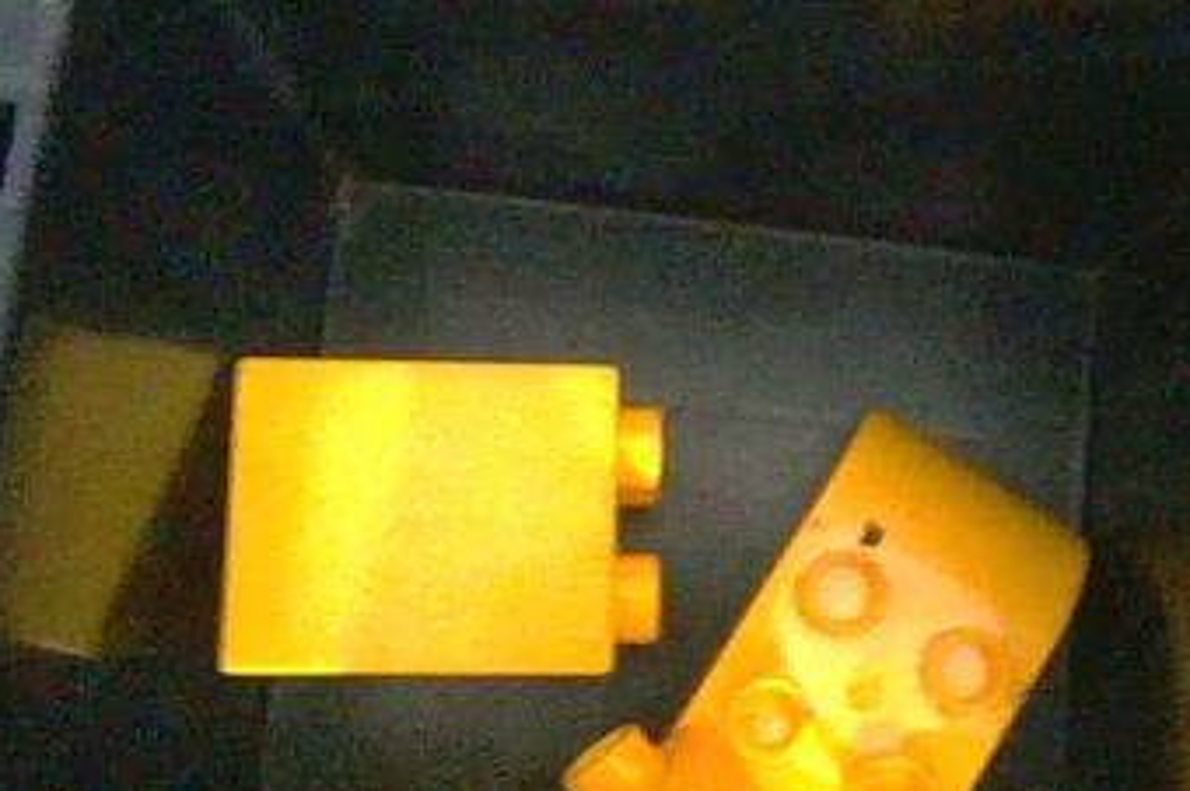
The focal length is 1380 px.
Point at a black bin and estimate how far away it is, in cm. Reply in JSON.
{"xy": [1104, 169], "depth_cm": 14.4}
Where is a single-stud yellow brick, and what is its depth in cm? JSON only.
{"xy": [418, 502], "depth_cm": 13.7}
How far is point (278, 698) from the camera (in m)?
0.164
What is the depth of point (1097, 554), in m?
0.169
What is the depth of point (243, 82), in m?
0.133
